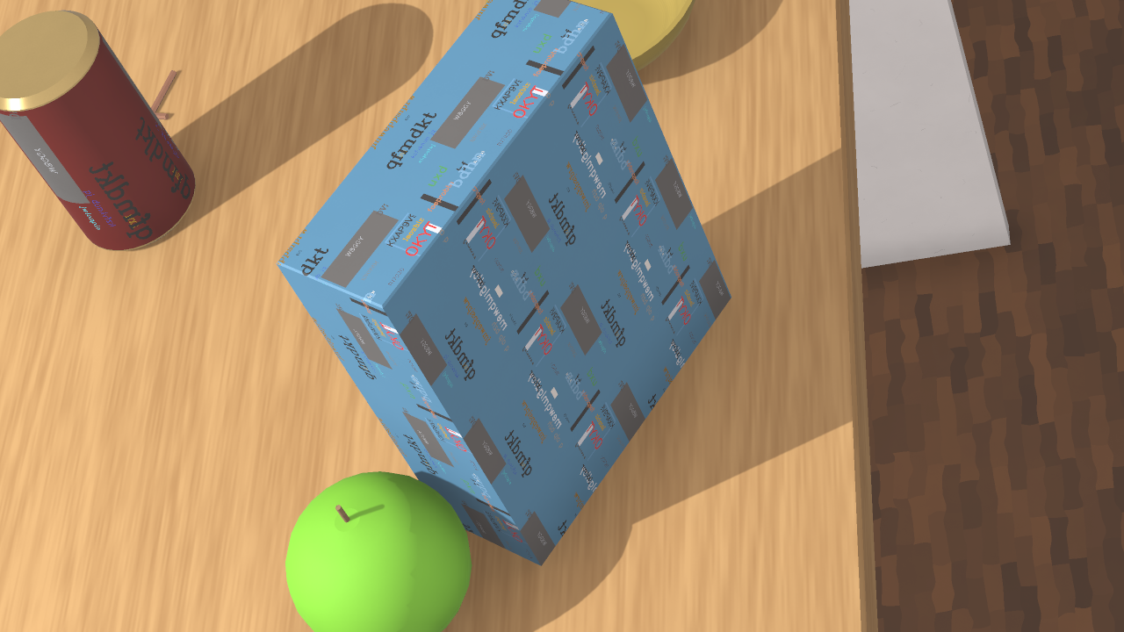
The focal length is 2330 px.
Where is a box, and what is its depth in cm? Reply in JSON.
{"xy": [515, 269], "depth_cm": 93.9}
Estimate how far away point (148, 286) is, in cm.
120.6
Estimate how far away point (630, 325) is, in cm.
102.2
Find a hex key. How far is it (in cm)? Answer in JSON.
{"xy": [162, 95], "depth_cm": 128.9}
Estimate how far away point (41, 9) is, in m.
1.371
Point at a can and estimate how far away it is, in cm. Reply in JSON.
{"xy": [90, 132], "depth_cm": 115.6}
